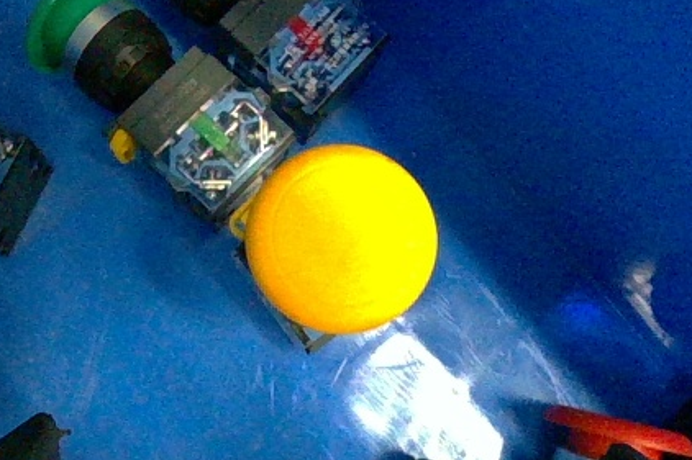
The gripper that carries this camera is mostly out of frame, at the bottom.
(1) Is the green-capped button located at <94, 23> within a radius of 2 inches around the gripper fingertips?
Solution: no
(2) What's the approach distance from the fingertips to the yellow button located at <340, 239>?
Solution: 3.7 centimeters
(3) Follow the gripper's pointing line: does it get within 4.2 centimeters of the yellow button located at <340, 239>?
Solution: yes
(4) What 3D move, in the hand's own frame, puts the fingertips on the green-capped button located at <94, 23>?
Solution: 5.6 centimeters left, 4.7 centimeters up and 11.7 centimeters forward
